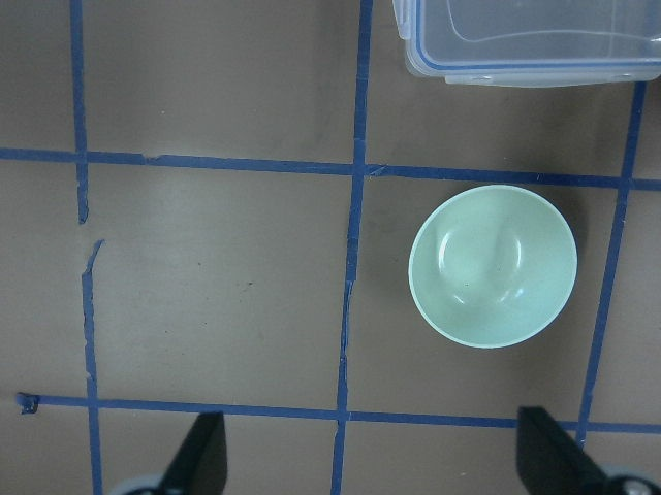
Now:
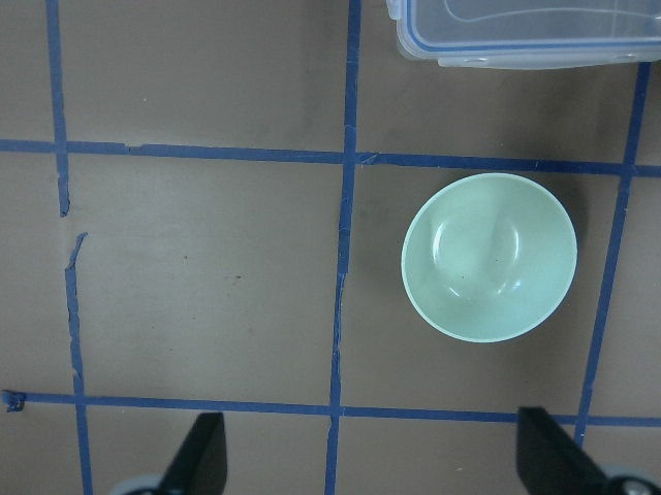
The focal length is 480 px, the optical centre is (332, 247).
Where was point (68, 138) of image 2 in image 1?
[89, 149]
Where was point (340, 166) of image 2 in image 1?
[349, 177]
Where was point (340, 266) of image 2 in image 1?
[348, 274]
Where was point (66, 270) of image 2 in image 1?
[83, 276]
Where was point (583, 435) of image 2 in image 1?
[583, 441]
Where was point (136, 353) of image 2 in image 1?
[149, 357]
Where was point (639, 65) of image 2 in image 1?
[636, 84]
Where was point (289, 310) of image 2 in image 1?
[299, 316]
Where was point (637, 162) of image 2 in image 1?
[634, 176]
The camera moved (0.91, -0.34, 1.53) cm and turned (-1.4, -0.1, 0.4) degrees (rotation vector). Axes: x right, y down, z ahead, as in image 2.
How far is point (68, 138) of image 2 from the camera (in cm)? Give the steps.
Match in image 1: (89, 149)
Lens distortion: small
With the camera's turn undone = (89, 149) rotated by (1.4, 0.1, -0.4) degrees = (88, 139)
Parallax in x = 88 − 68 = 20 px
Pixels from centre = 88 − 332 = -244 px
Depth = (focal length × move right − pixels from centre × move ahead) ÷ parallax = (480 × 0.91 − (-244) × 1.53) ÷ 20 = (436.8 − (-373.32)) ÷ 20 = 810.12 ÷ 20 = 40.5 cm
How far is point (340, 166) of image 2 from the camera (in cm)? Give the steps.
Match in image 1: (349, 177)
Lens distortion: small
With the camera's turn undone = (349, 177) rotated by (1.4, 0.1, -0.4) degrees = (349, 165)
Parallax in x = 349 − 340 = 9 px, too small to triangulate
Estimated depth ≈ 41.0 cm
